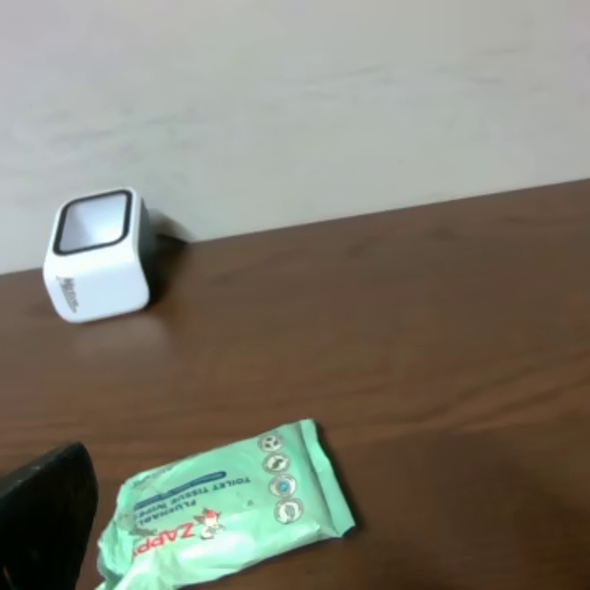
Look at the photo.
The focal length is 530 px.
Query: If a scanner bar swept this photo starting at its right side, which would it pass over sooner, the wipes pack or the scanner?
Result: the wipes pack
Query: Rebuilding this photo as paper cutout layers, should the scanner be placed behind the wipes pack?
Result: yes
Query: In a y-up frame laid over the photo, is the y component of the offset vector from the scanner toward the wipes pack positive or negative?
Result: negative
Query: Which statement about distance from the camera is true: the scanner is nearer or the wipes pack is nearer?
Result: the wipes pack is nearer
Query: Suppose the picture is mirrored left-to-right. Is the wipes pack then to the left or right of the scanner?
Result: left
